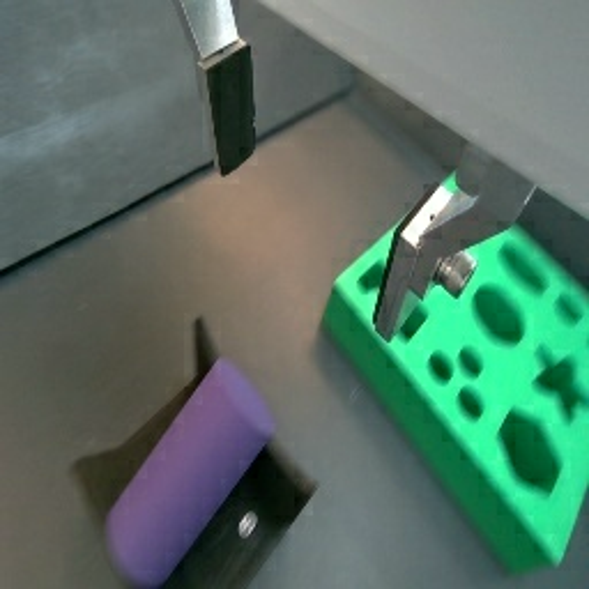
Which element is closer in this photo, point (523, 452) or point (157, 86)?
point (523, 452)

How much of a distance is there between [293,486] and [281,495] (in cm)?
2.9

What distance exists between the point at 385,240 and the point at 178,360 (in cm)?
22.0

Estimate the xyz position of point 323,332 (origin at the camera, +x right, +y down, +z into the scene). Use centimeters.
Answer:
(3.6, 2.9, 36.3)

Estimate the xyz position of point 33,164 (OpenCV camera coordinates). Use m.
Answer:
(-0.235, -0.090, 0.328)

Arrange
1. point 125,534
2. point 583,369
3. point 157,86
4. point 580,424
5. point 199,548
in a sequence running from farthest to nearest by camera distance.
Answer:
point 157,86, point 583,369, point 580,424, point 199,548, point 125,534

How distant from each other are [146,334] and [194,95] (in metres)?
0.225

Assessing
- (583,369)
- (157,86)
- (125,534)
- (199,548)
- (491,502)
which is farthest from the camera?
(157,86)

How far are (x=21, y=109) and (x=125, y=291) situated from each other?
0.496ft

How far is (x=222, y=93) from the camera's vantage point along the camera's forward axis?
0.144m

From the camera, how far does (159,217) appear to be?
0.388m

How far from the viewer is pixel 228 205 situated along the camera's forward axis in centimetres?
41.6

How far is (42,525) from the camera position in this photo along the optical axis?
0.810ft

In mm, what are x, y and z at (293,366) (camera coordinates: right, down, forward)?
(5, 51, 339)

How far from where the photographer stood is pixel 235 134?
0.510 feet

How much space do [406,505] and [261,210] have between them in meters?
0.274

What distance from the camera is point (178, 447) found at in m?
0.208

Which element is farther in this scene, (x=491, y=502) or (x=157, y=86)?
(x=157, y=86)

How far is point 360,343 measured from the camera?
0.334 meters

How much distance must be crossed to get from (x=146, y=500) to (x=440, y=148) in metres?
0.503

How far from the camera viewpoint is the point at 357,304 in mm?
322

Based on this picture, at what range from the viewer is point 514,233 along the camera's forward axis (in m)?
0.412

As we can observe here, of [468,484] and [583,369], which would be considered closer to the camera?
[468,484]
